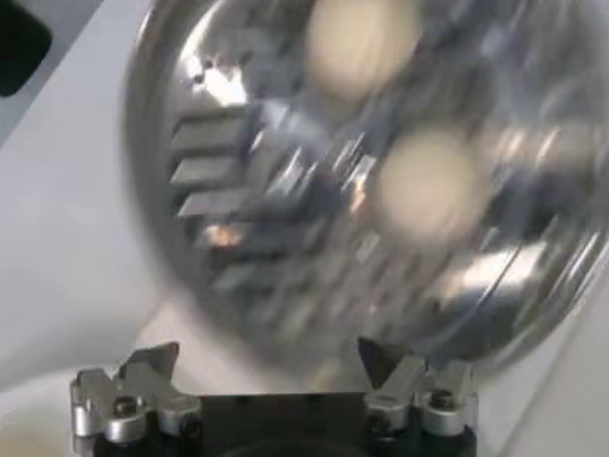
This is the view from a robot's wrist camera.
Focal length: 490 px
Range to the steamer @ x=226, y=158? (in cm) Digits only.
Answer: 33.1
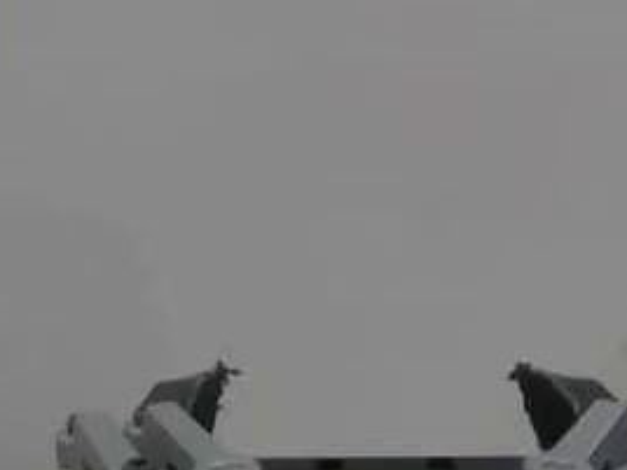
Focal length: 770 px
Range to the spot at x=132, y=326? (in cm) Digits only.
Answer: 68.0
